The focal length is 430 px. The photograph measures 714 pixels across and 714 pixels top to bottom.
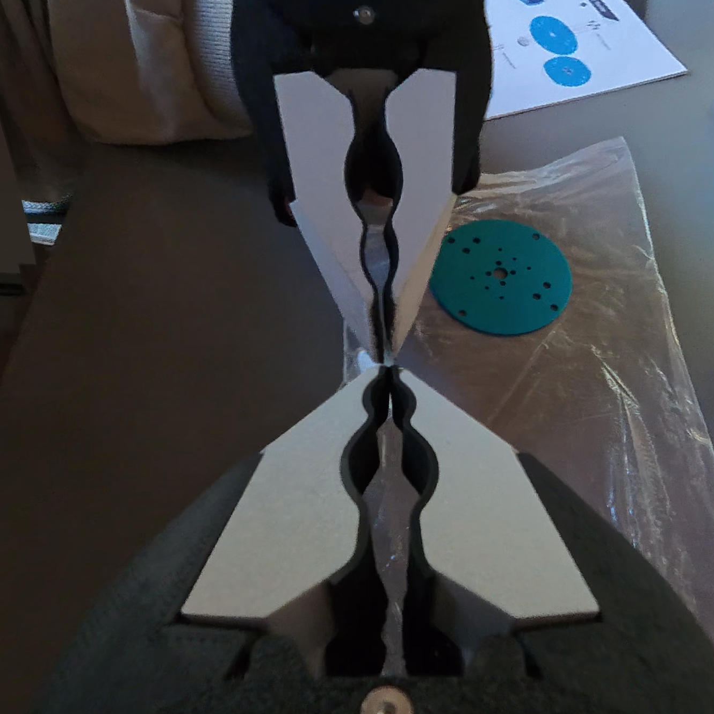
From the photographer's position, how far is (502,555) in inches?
2.61

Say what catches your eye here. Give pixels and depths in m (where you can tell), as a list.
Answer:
- large clear plastic bag [577,403]
- beige cushion [119,41]: 0.295 m
- instruction sheet [565,13]: 0.379 m

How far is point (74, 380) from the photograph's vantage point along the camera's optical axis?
23.1 centimetres

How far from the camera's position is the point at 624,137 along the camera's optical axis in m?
0.303

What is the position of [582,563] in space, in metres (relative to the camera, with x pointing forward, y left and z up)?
(0.064, -0.037, -0.035)

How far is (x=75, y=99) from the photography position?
12.26 inches

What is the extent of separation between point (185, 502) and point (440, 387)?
13.0 centimetres

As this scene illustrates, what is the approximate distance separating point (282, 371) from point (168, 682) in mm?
176

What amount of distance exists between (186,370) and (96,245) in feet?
0.350

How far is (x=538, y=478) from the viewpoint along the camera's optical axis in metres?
0.083

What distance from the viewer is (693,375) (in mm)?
206

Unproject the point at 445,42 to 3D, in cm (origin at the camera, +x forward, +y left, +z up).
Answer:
(16.7, -3.3, 10.7)

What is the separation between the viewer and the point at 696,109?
1.030 ft

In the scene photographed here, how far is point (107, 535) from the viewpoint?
18.8 cm
